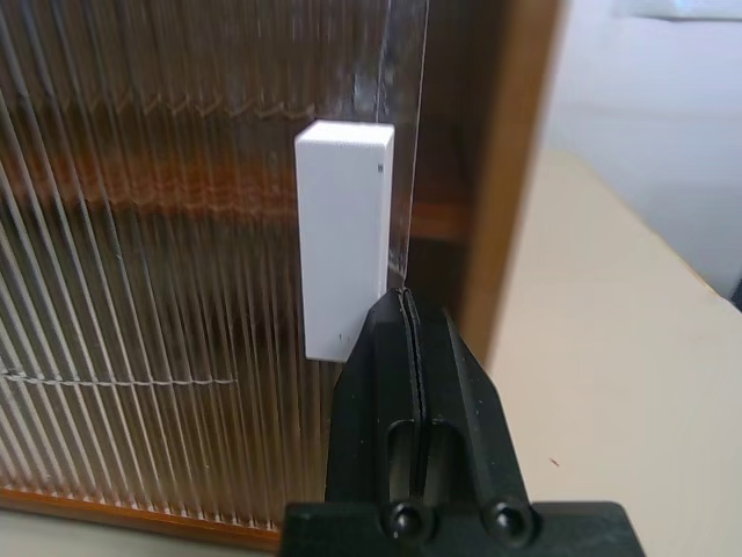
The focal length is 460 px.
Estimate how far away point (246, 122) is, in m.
0.09
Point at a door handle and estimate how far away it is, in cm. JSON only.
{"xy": [343, 239], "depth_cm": 8.9}
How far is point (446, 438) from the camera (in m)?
0.07
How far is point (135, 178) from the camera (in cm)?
10.1
